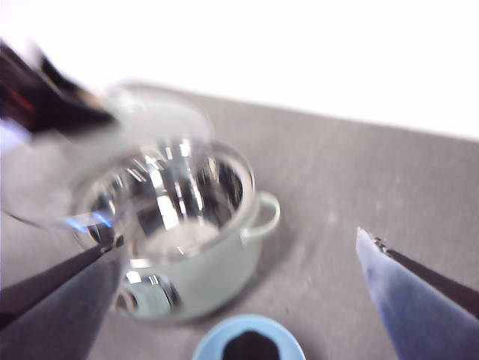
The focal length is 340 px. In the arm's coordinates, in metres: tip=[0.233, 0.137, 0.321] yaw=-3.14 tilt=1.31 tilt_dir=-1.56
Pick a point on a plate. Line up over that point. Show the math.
Plate: at (212, 342)
Spot straight below the gripper: below the image
Gap right in the image ~ -0.041 m
Gap up in the image ~ 0.100 m
Image right, in the arm's axes = (cos(yaw), sin(yaw)) = (cos(-3.14), sin(-3.14)) = (-1.000, -0.002)
Image up, in the arm's axes = (-sin(yaw), cos(yaw)) = (0.002, -1.000)
Move = gap right * image right + gap up * image up = -0.041 * (-1.000, -0.002) + 0.100 * (0.002, -1.000) = (0.041, -0.100) m
New position = tip + move = (0.233, 0.137) + (0.041, -0.100) = (0.274, 0.037) m
Length of the move = sqrt(0.041**2 + (-0.100)**2) = 0.108 m
Lined up already (within 0.02 m)? 0.108 >= 0.02, so no
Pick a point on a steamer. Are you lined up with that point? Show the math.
Steamer: at (188, 226)
Spot straight below the gripper: below the image
Gap right in the image ~ -0.100 m
Gap up in the image ~ 0.304 m
Image right, in the arm's axes = (cos(yaw), sin(yaw)) = (cos(-3.14), sin(-3.14)) = (-1.000, -0.002)
Image up, in the arm's axes = (-sin(yaw), cos(yaw)) = (0.002, -1.000)
Move = gap right * image right + gap up * image up = -0.100 * (-1.000, -0.002) + 0.304 * (0.002, -1.000) = (0.101, -0.304) m
New position = tip + move = (0.233, 0.137) + (0.101, -0.304) = (0.334, -0.167) m
Length of the move = sqrt(0.101**2 + (-0.304)**2) = 0.320 m
Lined up (within 0.02 m)? 0.320 >= 0.02, so no
